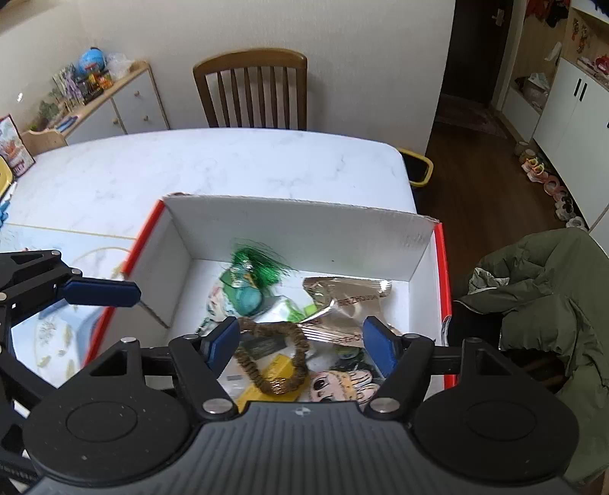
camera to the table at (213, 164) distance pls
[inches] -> It's about 18.6 in away.
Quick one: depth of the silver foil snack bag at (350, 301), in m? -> Around 0.245 m.
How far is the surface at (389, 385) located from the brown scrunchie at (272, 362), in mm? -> 193 mm or so.
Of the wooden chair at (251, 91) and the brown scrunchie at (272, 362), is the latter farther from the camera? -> Nope.
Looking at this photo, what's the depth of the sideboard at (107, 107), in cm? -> The camera is 80.1 cm from the sideboard at (107, 107).
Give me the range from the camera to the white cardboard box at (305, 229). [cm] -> Close to 28.1 cm.
